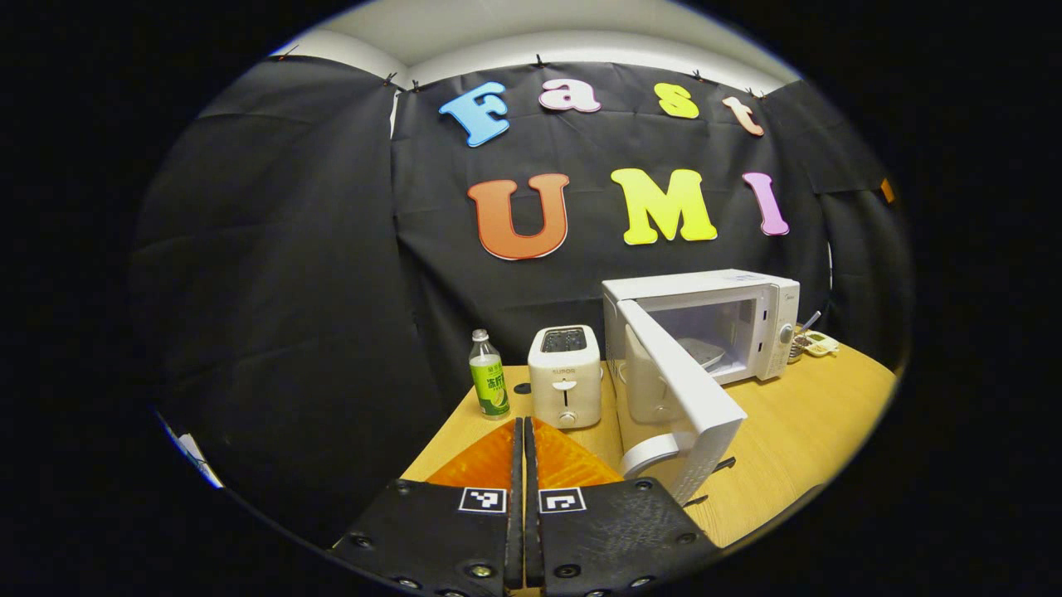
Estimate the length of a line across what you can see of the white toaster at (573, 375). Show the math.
Real span ≈ 11.3 cm
Edges: (530, 381), (602, 372)
Span in the image = √((602 - 530)² + (381 - 372)²) = 73 px
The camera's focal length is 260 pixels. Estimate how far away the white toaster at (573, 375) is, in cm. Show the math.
Depth = focal length × real span / span in the image = 260 × 11.3 / 73 = 40.2 cm
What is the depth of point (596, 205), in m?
0.714
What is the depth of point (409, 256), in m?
0.733
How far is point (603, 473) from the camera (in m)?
0.079
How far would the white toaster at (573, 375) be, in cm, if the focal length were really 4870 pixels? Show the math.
Depth = focal length × real span / span in the image = 4870 × 11.3 / 73 = 753.8 cm
